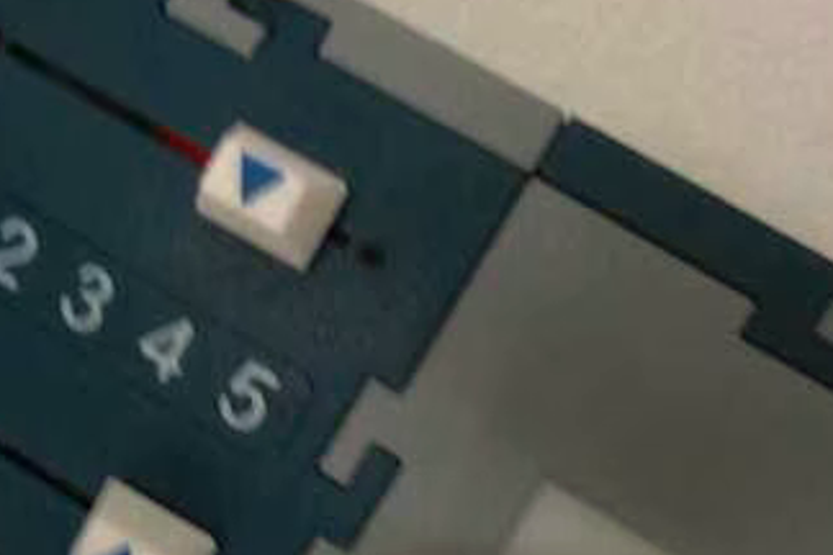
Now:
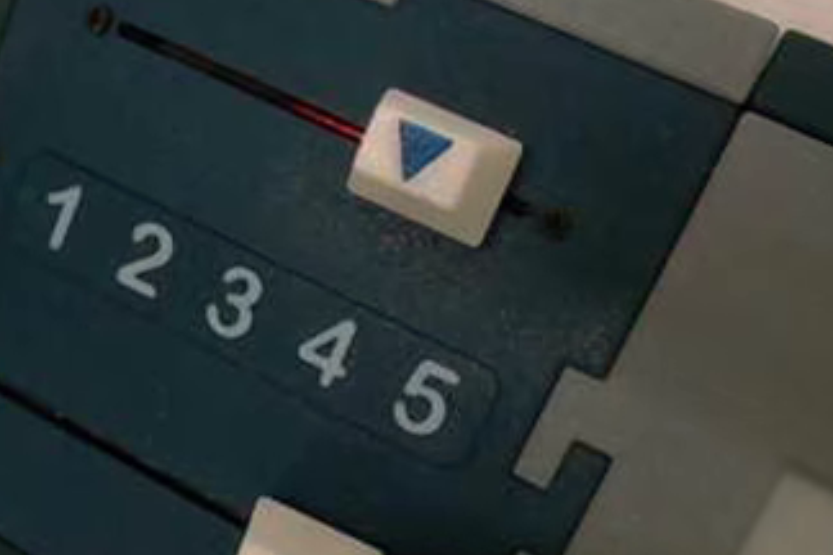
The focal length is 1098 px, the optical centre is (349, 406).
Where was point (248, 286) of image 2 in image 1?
[101, 285]
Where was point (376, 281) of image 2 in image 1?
[213, 291]
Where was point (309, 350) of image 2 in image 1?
[150, 347]
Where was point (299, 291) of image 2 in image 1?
[145, 294]
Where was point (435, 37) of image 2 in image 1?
[282, 87]
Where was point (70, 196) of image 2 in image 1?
out of view
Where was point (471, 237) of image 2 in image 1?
[298, 260]
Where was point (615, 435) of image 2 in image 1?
[407, 442]
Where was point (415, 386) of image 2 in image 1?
[240, 386]
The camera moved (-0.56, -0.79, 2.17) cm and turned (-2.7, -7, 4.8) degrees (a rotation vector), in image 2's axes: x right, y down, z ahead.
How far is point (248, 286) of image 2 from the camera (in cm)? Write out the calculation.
Same point in image 1: (101, 285)
Lens distortion: small
Corrected for the turn = (101, 285) rotated by (2.7, 7, -4.8) degrees = (227, 251)
Disparity in y = 251 - 286 = -35 px
Pixels from centre = 251 - 406 = -155 px
Depth = (focal length · move down - pixels from centre · move ahead) / disparity = (1098 · (-0.79) - (-155) · 2.17) / (-35) = (-867.42 - (-336.35)) / (-35) = -531.07 / (-35) = 15.2 cm
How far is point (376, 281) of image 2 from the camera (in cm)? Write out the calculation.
Same point in image 1: (213, 291)
Lens distortion: small
Corrected for the turn = (213, 291) rotated by (2.7, 7, -4.8) degrees = (336, 246)
Disparity in x = 336 - 376 = -40 px
Pixels from centre = 336 - 349 = -13 px
Depth = (focal length · move right - pixels from centre · move ahead) / disparity = (1098 · (-0.56) - (-13) · 2.17) / (-40) = (-614.88 - (-28.21)) / (-40) = -586.67 / (-40) = 14.7 cm
